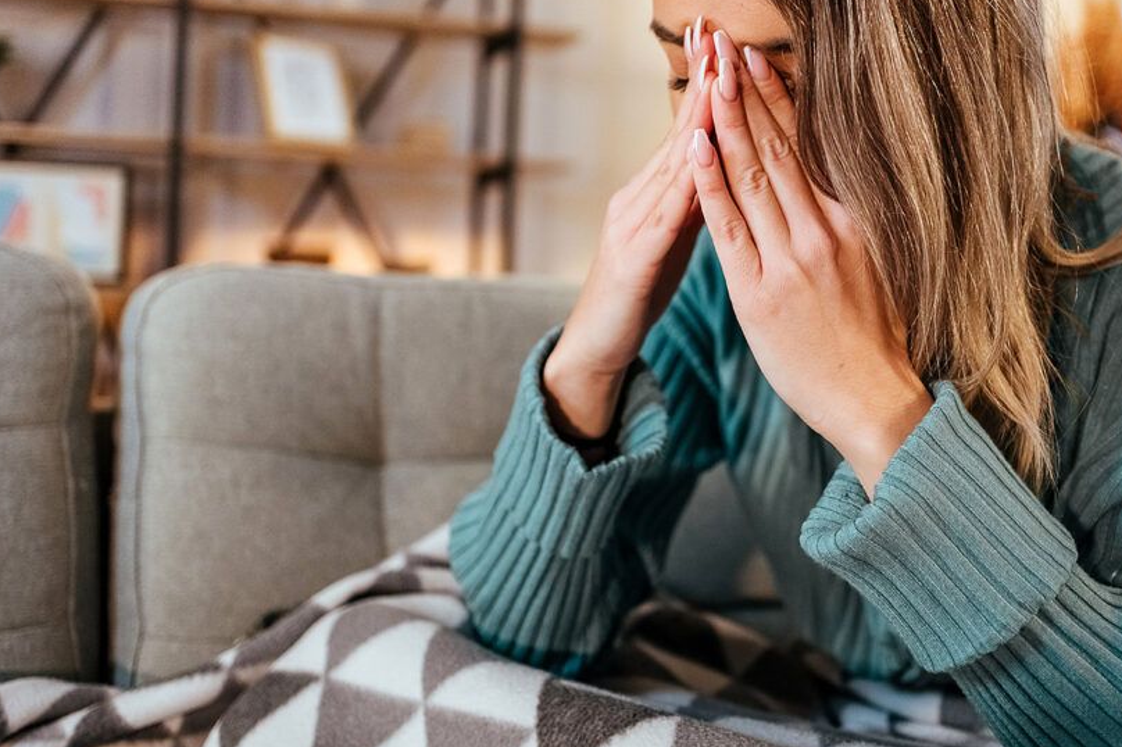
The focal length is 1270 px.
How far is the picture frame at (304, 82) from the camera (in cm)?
342.8
